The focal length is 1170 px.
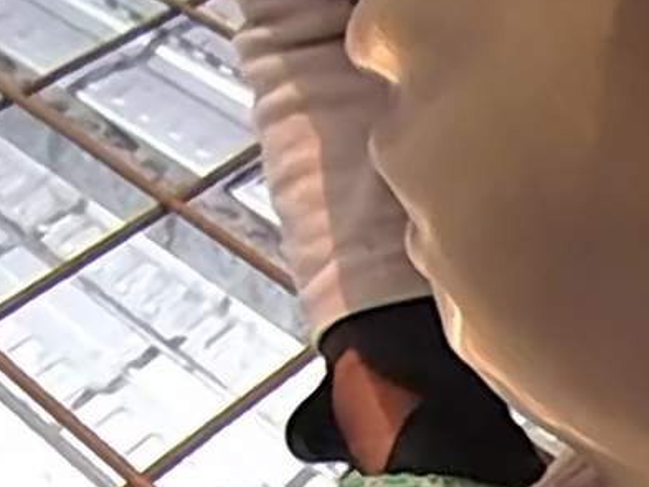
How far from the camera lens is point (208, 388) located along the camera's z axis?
27.36 inches

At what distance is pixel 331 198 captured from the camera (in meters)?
0.372

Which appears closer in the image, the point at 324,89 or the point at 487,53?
the point at 487,53

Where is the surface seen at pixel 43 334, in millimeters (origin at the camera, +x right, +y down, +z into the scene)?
(-174, 56, 715)

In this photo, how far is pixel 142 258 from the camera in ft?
2.496

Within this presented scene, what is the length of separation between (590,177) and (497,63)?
0.062 feet

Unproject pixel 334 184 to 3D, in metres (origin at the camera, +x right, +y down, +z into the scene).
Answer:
(0.003, -0.019, 0.373)

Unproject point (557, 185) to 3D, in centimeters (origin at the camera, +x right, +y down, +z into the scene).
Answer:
(2.8, -0.7, 14.7)

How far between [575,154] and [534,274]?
0.019 metres

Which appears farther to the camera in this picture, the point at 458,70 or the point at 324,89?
the point at 324,89

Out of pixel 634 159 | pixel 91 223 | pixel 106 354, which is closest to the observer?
pixel 634 159

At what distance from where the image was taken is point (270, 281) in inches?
29.23

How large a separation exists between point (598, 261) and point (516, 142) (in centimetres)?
1.8

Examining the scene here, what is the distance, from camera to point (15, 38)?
0.868 meters

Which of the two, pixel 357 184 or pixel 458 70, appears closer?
pixel 458 70

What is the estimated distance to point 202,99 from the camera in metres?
0.813

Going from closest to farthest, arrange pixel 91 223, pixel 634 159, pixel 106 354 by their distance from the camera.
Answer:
pixel 634 159, pixel 106 354, pixel 91 223

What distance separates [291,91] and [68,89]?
46.9 cm

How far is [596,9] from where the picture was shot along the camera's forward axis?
0.452 feet

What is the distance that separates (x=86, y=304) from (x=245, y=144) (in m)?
0.145

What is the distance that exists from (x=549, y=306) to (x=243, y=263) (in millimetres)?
596

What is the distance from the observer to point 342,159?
1.221 feet

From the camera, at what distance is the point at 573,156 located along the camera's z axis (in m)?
0.144
